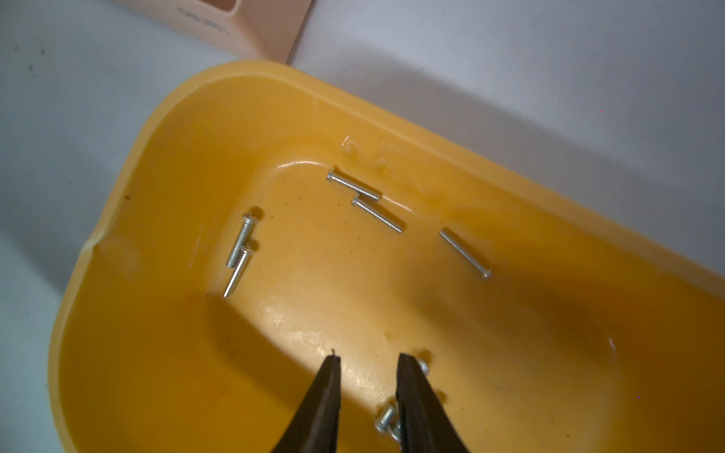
<question>Along the viewing direction, how far away is pixel (163, 294) in cm? Format: JSON</question>
<answer>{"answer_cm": 13.2}</answer>
<question>Along the viewing direction, how far away is pixel (76, 191) in cm? Format: JSON</question>
<answer>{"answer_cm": 17.9}</answer>
<question>Along the viewing direction, how far away is pixel (70, 74) in cm? Format: JSON</question>
<answer>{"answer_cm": 18.4}</answer>
<question>Along the viewing direction, how far away is pixel (578, 341) in cm? Format: JSON</question>
<answer>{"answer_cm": 12.8}</answer>
<question>Along the viewing direction, how far away is pixel (625, 154) in cm? Format: JSON</question>
<answer>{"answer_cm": 13.2}</answer>
<question>Along the viewing direction, how far away is pixel (447, 221) in cm? Format: JSON</question>
<answer>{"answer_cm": 13.6}</answer>
